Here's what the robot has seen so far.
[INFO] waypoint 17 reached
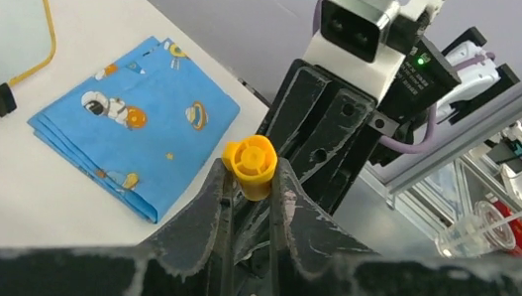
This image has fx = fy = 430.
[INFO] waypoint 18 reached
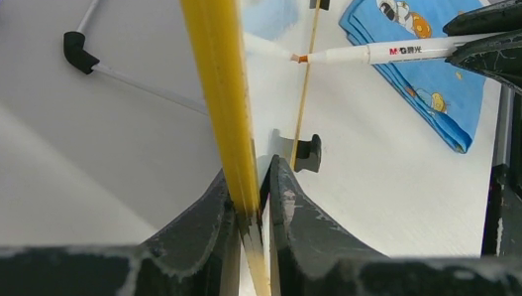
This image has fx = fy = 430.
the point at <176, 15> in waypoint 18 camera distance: 29 centimetres
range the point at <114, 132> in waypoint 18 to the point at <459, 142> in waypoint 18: 34 centimetres
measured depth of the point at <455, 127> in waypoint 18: 43 centimetres
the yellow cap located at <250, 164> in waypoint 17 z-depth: 12 centimetres
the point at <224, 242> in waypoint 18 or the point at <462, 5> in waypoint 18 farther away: the point at <462, 5> in waypoint 18
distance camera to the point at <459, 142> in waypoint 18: 43 centimetres
